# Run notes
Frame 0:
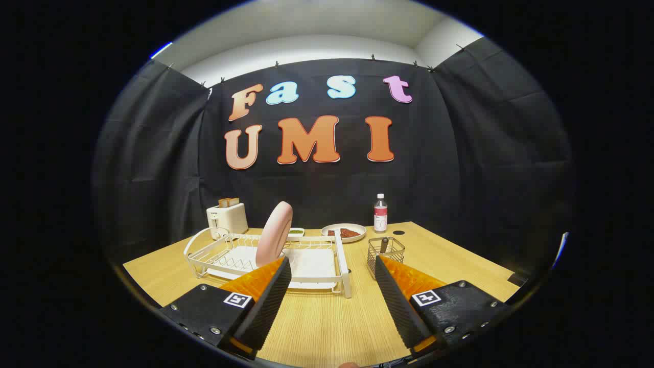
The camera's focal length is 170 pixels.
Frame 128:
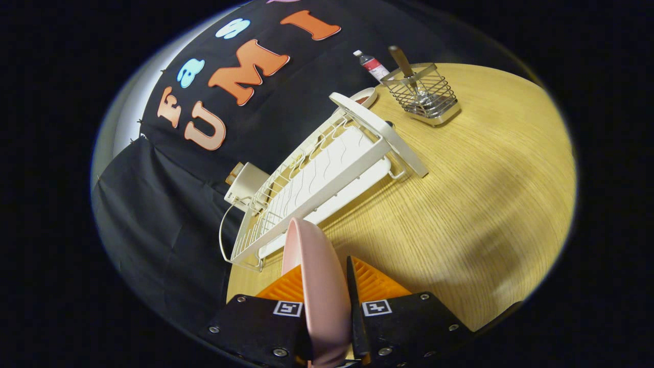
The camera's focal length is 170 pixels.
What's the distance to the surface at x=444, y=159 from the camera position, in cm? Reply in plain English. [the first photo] Relative to the camera, the surface at x=444, y=159 sits at a depth of 81.0 cm.
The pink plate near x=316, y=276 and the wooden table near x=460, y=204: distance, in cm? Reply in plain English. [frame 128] Measured in 3D, the distance from the pink plate near x=316, y=276 to the wooden table near x=460, y=204 is 13.7 cm.
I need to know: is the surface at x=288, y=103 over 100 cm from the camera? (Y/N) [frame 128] N
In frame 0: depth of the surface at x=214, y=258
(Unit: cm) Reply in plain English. Along the camera's viewing axis, the surface at x=214, y=258 is 39.1 cm out.
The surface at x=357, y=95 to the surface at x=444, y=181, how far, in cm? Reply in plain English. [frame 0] A straight line from the surface at x=357, y=95 to the surface at x=444, y=181 would be 77.4 cm long.
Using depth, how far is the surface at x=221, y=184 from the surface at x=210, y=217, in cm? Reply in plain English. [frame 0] The distance of the surface at x=221, y=184 from the surface at x=210, y=217 is about 45.3 cm.
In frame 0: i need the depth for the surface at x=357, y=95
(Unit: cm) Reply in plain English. The surface at x=357, y=95 lies at roughly 83.1 cm from the camera.
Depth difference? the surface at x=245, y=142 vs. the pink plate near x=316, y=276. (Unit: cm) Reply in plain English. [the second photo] Depth-wise, the surface at x=245, y=142 exceeds the pink plate near x=316, y=276 by 65.8 cm.
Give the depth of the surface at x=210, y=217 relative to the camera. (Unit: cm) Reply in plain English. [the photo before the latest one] Seen from the camera, the surface at x=210, y=217 lies at a depth of 54.0 cm.
